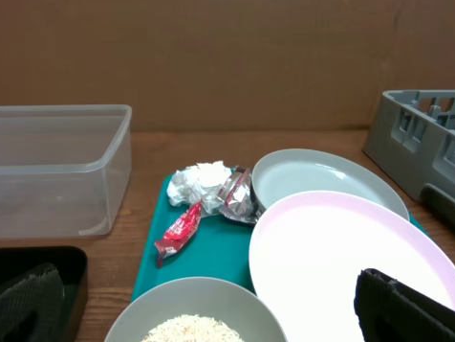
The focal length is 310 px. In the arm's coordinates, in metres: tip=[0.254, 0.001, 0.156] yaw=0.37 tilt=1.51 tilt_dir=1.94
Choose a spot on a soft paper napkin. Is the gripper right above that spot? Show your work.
Soft paper napkin: pixel (200, 179)
Where the gripper would land: below the picture
Gap right in the picture ≈ -0.011 m
Gap up in the picture ≈ 0.256 m
Picture right, in the arm's axes = (cos(yaw), sin(yaw)) = (cos(0.37), sin(0.37)) = (0.932, 0.362)
Picture up, in the arm's axes = (-sin(yaw), cos(yaw)) = (-0.362, 0.932)
Move = gap right * picture right + gap up * picture up = -0.011 * (0.932, 0.362) + 0.256 * (-0.362, 0.932) = (-0.103, 0.235) m
Goal = tip + move = (0.254, 0.001) + (-0.103, 0.235) = (0.151, 0.236) m
Length of the move = sqrt((-0.103)^2 + 0.235^2) = 0.257 m
Lined up (within 0.02 m)? 0.257 >= 0.02, so no
